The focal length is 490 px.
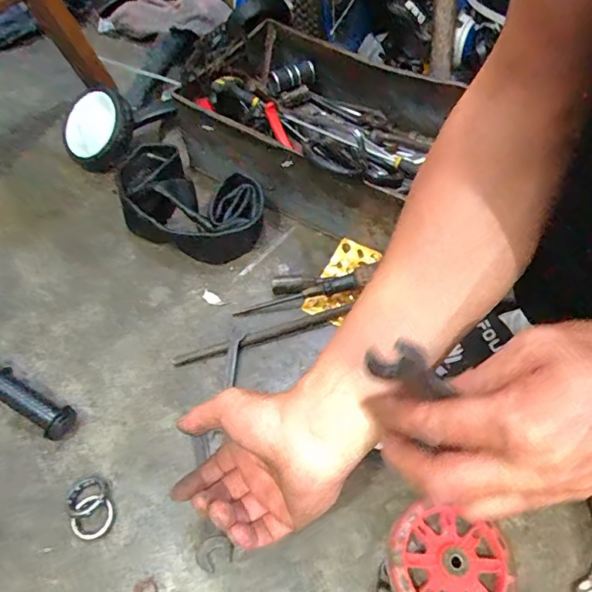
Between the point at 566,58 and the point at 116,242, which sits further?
the point at 116,242

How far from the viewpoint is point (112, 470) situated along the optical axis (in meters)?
0.456

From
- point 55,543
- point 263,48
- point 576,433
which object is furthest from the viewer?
point 263,48

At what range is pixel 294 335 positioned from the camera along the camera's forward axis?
530mm

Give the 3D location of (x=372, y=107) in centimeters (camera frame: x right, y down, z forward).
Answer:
(10.2, -25.3, 65.6)

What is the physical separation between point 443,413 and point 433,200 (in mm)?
129

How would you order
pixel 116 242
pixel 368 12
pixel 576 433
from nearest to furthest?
pixel 576 433 → pixel 116 242 → pixel 368 12

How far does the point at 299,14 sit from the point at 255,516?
60.0cm

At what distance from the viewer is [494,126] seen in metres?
0.281

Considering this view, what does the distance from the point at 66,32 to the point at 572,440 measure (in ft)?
2.423

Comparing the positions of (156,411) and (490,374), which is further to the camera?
(156,411)

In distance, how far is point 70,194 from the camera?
2.084 ft

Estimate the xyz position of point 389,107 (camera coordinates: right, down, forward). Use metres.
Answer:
(0.124, -0.250, 0.647)

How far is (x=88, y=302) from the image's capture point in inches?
21.60

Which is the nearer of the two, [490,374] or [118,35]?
[490,374]

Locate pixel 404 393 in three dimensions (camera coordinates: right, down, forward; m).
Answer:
(0.061, 0.055, 0.272)

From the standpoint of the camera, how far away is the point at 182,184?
55.6 cm

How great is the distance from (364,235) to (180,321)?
23.5 cm

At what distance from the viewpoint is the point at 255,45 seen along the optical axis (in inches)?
25.92

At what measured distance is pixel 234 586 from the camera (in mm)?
404

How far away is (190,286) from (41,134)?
36.0 centimetres

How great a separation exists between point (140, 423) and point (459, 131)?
0.386 m

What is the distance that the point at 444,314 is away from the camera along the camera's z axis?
289mm
